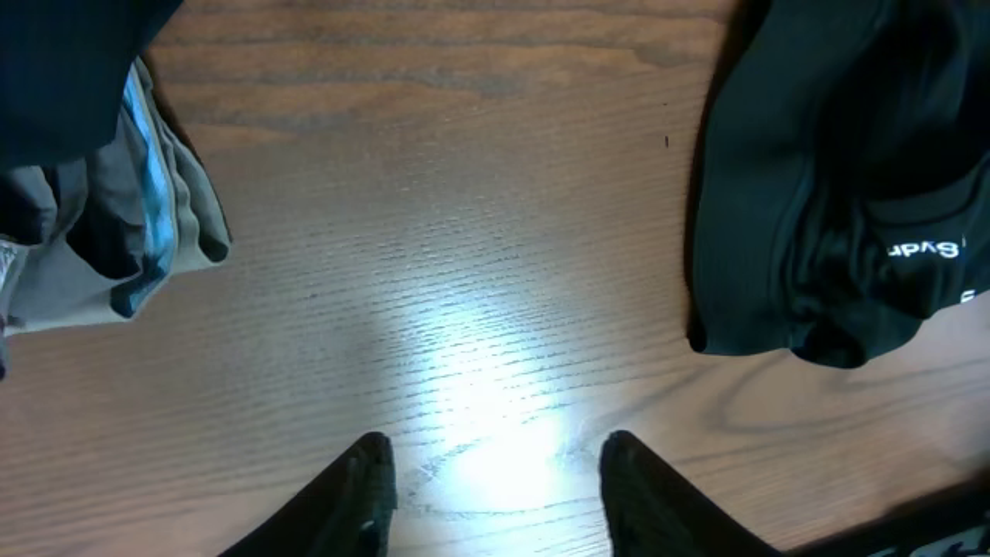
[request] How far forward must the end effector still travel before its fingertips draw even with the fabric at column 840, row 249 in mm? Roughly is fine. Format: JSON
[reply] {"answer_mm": 186}
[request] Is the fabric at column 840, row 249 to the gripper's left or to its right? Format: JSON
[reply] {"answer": "right"}
